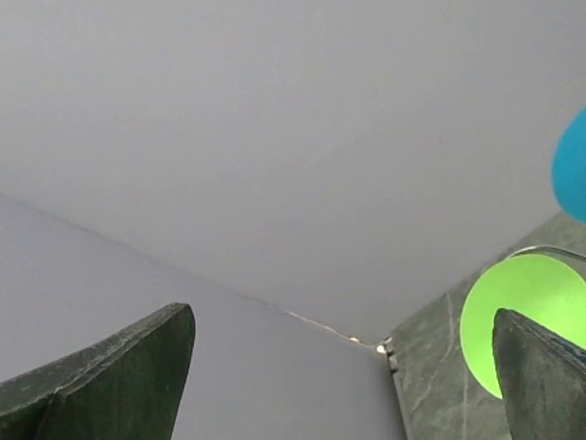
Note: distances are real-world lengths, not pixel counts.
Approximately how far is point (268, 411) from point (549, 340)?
538mm

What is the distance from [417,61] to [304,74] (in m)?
0.11

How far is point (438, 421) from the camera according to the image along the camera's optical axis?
0.66 m

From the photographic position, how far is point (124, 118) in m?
0.53

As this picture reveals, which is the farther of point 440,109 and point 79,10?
point 440,109

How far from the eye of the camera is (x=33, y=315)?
19.76 inches

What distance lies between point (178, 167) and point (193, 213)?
0.211 feet

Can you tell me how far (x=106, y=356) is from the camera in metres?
0.11

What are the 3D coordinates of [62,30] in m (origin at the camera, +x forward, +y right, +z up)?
(0.476, -0.191, 0.157)

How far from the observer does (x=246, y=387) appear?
1.989 ft

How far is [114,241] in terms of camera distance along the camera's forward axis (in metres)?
0.63

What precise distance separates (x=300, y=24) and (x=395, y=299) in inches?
16.38

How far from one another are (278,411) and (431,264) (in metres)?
0.28

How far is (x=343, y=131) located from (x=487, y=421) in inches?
14.93

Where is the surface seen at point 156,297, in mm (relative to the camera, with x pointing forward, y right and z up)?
(608, -150, -87)

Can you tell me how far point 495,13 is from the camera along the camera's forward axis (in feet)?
1.60

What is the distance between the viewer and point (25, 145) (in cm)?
54.1

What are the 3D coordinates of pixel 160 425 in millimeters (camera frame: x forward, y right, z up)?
(125, -31, -48)

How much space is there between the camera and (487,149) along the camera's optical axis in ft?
1.94

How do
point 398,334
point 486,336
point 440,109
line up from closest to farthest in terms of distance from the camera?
point 486,336, point 440,109, point 398,334

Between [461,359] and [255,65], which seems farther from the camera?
[461,359]

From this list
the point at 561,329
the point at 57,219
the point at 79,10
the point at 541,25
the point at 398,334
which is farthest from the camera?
the point at 398,334

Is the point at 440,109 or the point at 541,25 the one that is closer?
the point at 541,25
